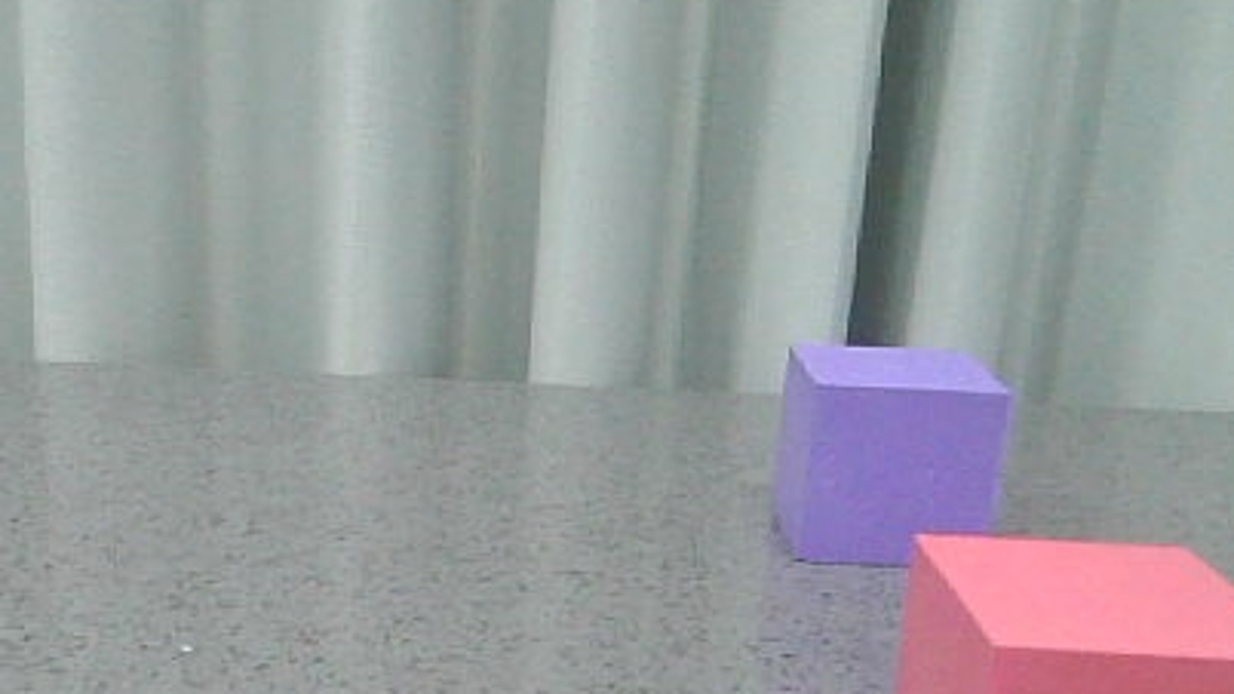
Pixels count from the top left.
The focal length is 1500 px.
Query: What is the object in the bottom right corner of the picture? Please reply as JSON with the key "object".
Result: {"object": "pinkish-red cube"}
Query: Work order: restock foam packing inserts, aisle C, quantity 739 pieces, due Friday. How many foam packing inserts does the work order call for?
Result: 739 pieces
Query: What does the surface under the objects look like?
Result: Grey with dark speckles
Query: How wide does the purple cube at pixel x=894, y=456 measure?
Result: 7.3 cm.
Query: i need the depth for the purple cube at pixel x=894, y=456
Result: 47.7 cm.
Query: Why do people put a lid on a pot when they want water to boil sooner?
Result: A lid traps heat and steam, so the water warms up faster.
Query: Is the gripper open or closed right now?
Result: I can't tell, because no part of the gripper is visible in the photo.
